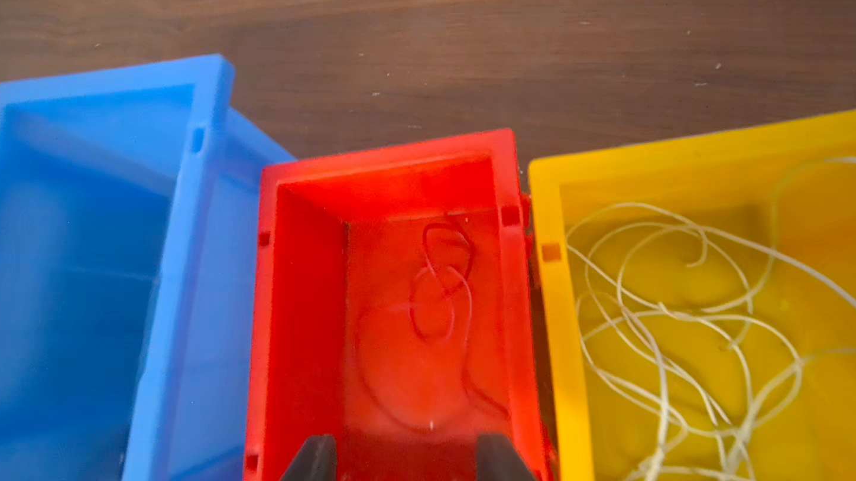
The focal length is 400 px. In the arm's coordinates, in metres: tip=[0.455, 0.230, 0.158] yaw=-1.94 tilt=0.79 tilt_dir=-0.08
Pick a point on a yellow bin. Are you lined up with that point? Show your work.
Yellow bin: pixel (549, 306)
Where the gripper would land if lowered straight down: (456, 402)
Gap right in the image ≈ 0.046 m
Gap up in the image ≈ 0.039 m
Image right, in the arm's axes = (cos(yaw), sin(yaw)) = (cos(-1.94), sin(-1.94)) = (-0.361, -0.933)
Image up, in the arm's axes = (-sin(yaw), cos(yaw)) = (0.933, -0.361)
Move = gap right * image right + gap up * image up = 0.046 * (-0.361, -0.933) + 0.039 * (0.933, -0.361) = (0.020, -0.057) m
Target = tip + move = (0.455, 0.230) + (0.020, -0.057) = (0.475, 0.173) m
Distance to move = sqrt(0.020^2 + (-0.057)^2) = 0.060 m
Lined up (within 0.02 m)? 0.060 >= 0.02, so no
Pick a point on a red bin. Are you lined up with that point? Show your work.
Red bin: pixel (294, 306)
Where the gripper would land if lowered straight down: (456, 402)
Gap right in the image ≈ -0.070 m
Gap up in the image ≈ 0.044 m
Image right, in the arm's axes = (cos(yaw), sin(yaw)) = (cos(-1.94), sin(-1.94)) = (-0.361, -0.933)
Image up, in the arm's axes = (-sin(yaw), cos(yaw)) = (0.933, -0.361)
Move = gap right * image right + gap up * image up = -0.070 * (-0.361, -0.933) + 0.044 * (0.933, -0.361) = (0.066, 0.049) m
Target = tip + move = (0.455, 0.230) + (0.066, 0.049) = (0.521, 0.279) m
Distance to move = sqrt(0.066^2 + 0.049^2) = 0.082 m
Lined up (within 0.02 m)? 0.082 >= 0.02, so no
